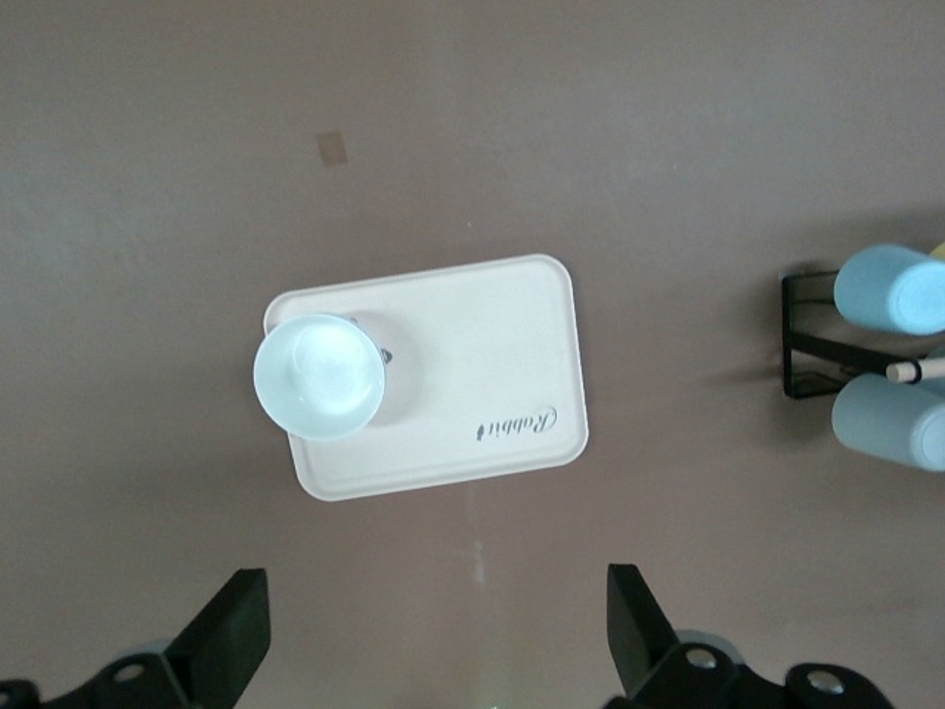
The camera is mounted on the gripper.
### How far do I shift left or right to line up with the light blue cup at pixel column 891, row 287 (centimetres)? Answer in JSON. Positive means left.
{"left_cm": -33.0}

